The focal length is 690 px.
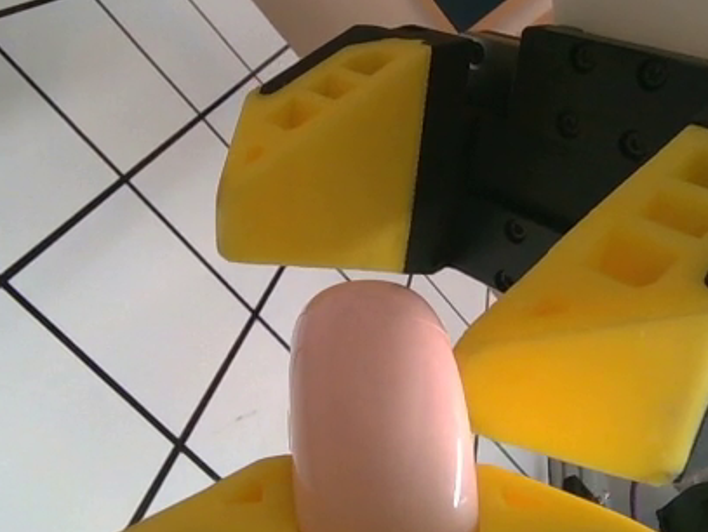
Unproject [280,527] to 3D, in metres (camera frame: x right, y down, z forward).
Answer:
(-0.008, 0.027, 0.073)

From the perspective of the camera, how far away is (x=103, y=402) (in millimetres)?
284

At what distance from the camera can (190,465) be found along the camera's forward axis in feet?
0.987

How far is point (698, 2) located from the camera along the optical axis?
14.1cm

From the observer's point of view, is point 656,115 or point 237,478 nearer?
point 237,478

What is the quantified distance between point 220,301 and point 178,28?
21.5 centimetres

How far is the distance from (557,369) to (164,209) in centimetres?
30.9

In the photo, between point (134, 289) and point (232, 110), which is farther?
point (232, 110)

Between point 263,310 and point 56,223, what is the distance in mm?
124

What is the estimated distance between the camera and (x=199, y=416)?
1.045 feet

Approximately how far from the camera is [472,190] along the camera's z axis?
0.184 metres

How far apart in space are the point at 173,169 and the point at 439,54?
0.266 meters

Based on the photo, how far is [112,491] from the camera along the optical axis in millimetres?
267

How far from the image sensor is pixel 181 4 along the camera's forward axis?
1.613 ft

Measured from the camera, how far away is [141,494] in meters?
0.276

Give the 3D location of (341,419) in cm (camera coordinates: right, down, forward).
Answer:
(-0.1, 1.6, 7.1)

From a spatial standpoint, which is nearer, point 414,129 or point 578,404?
point 578,404
